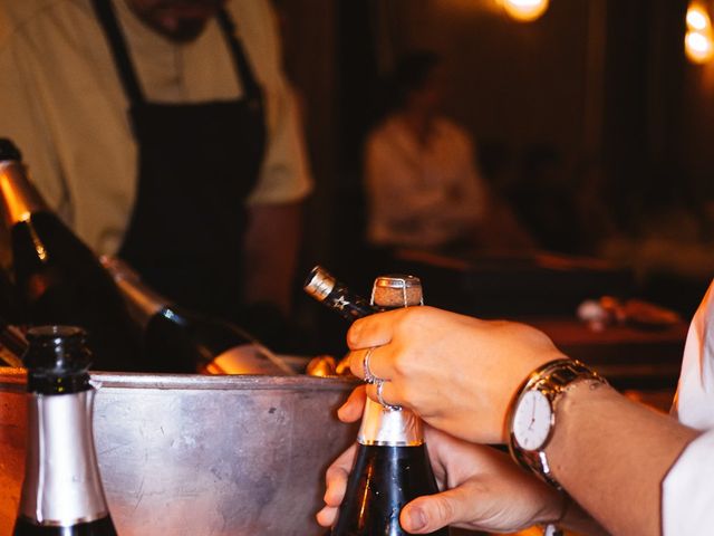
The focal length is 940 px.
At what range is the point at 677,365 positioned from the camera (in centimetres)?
153

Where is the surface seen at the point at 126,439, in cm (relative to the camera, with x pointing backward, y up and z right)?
(-63, -12, -16)

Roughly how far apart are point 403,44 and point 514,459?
5.37 m

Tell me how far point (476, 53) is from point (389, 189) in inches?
101

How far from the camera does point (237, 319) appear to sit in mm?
1334

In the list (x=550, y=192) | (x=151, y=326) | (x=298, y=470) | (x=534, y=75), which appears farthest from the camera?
(x=534, y=75)

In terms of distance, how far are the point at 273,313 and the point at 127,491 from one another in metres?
0.67

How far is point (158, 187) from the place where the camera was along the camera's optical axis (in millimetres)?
1458

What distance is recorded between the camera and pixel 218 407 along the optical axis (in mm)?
637

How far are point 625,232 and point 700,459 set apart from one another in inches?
215

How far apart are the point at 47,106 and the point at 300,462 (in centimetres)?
88

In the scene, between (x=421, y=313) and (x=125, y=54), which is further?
(x=125, y=54)

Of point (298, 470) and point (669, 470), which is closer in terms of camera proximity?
point (669, 470)

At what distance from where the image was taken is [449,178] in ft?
13.9

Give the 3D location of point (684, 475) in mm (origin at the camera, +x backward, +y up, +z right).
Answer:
(-553, -122, 192)

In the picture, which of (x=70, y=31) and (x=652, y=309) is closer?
(x=70, y=31)

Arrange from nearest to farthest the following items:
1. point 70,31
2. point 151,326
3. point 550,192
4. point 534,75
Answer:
point 151,326
point 70,31
point 550,192
point 534,75

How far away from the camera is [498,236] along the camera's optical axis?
452cm

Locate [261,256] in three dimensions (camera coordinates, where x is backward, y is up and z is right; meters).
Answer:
(-1.73, 0.02, -0.18)

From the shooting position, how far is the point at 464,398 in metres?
0.62

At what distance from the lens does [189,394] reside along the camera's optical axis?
0.62 metres

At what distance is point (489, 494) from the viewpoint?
2.23 feet

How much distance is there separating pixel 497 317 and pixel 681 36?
18.1 feet
